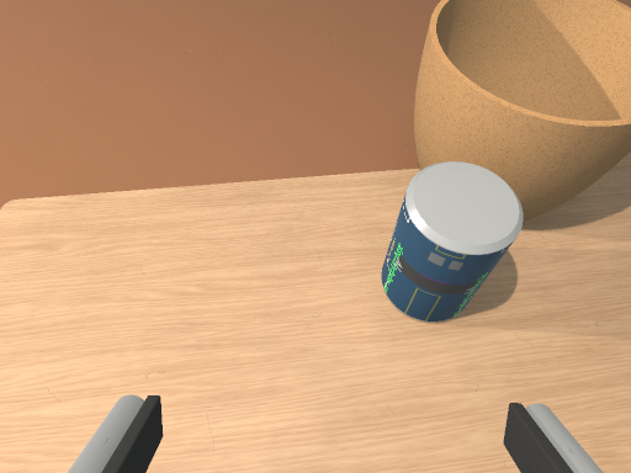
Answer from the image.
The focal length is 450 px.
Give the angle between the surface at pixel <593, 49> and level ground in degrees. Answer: 86
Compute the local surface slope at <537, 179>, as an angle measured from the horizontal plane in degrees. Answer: 85
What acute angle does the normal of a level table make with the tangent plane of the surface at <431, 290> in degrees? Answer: 0
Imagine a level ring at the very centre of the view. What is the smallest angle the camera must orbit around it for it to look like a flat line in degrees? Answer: 57
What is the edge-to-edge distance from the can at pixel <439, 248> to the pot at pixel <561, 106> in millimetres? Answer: 22
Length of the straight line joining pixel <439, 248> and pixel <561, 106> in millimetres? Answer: 262
